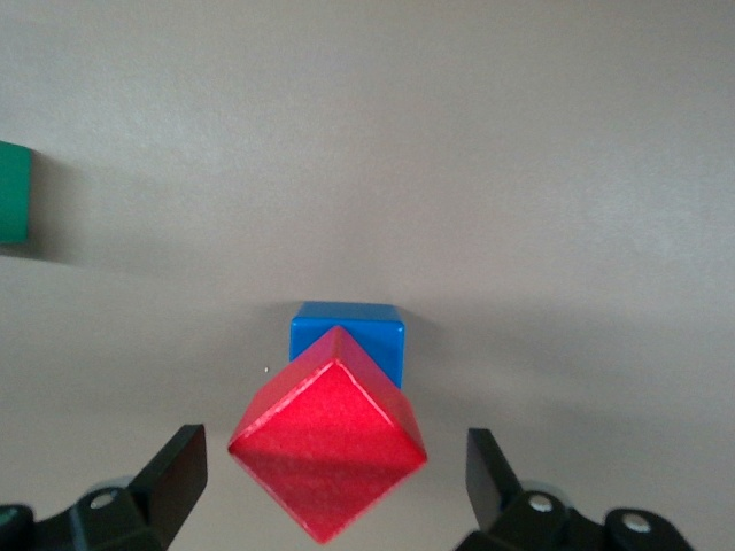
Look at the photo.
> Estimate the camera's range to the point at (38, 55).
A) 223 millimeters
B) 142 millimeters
A
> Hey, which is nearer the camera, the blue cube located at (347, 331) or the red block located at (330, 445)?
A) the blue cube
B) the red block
B
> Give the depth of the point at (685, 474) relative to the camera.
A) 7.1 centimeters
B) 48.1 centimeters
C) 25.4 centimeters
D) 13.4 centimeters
C
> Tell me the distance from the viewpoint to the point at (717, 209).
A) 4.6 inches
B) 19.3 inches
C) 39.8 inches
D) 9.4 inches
D
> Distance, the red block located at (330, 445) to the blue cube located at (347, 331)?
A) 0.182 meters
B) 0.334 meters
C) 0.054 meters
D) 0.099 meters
C
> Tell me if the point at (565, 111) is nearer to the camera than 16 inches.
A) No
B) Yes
B
